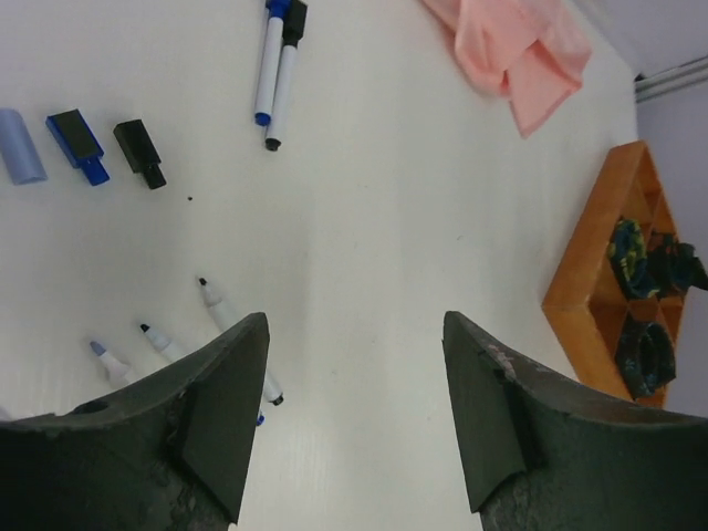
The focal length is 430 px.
> After rotating the photo 90 degrees clockwise, is the blue cap located at (23,163) lower or higher than the black cap located at (131,133)?
Higher.
> Suppose the image is mirrored so that its left and right trade places. Is the blue cap located at (23,163) then on the right or left side?
Right.
> Ignoring the half of the frame that the black cap located at (131,133) is missing from, which half remains to look at, left or right?
Left.
